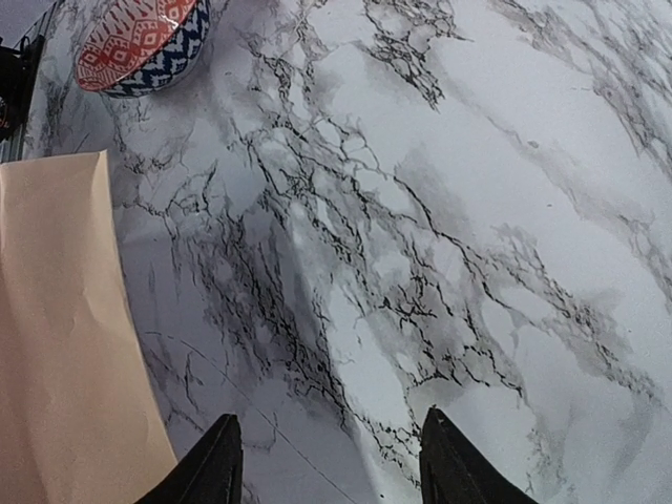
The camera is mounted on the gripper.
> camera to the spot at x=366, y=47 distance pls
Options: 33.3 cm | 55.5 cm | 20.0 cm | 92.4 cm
20.0 cm
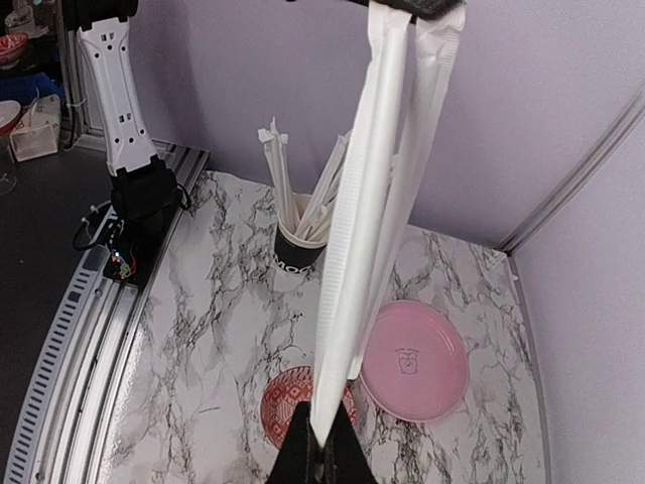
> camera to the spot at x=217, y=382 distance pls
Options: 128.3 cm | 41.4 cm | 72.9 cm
41.4 cm
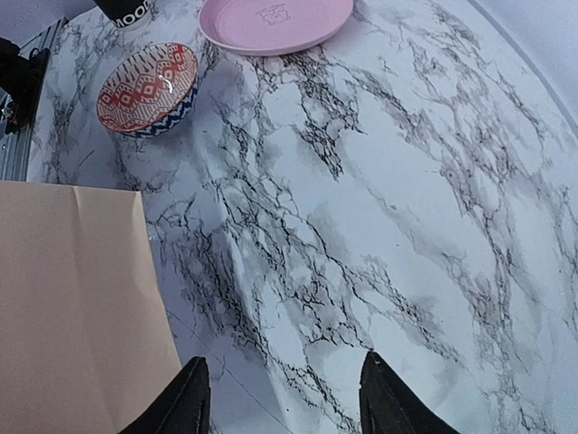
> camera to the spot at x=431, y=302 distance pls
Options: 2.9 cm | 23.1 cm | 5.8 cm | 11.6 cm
23.1 cm
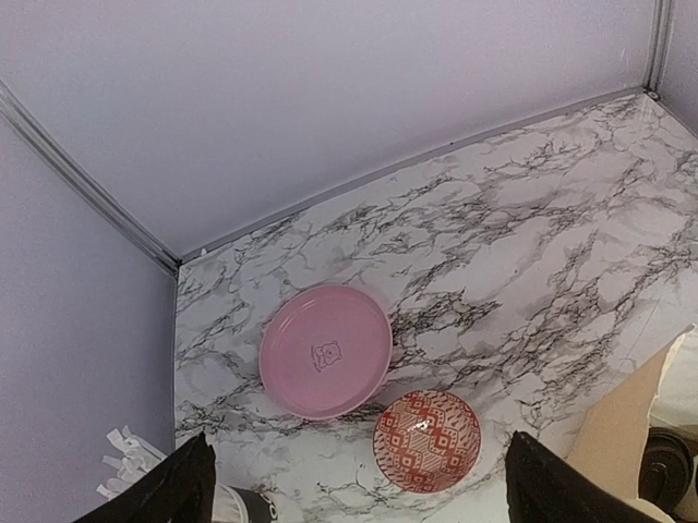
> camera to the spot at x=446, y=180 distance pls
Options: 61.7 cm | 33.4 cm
61.7 cm
